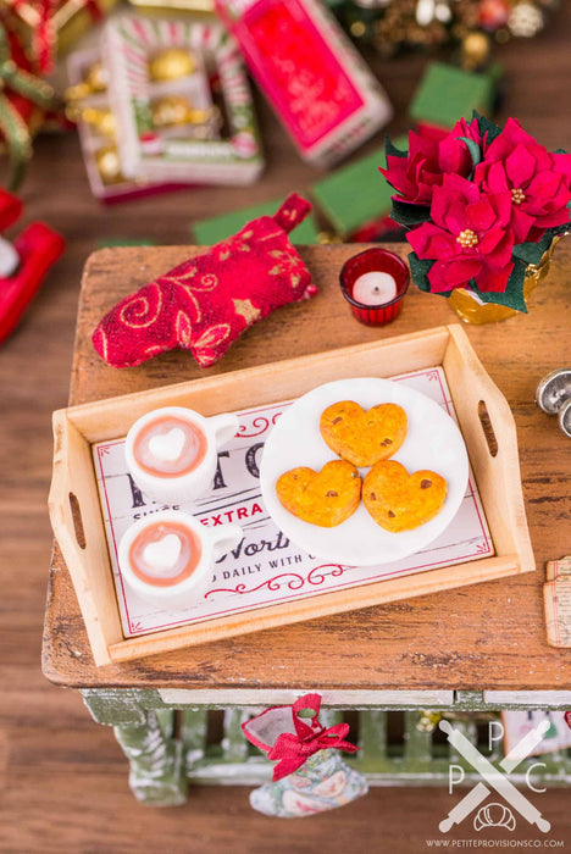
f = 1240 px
the white plate est. width: 2.0 cm
breadth of the white mug at 172,556: 1.2 cm
the red oven mitt max extent: 2.7 cm
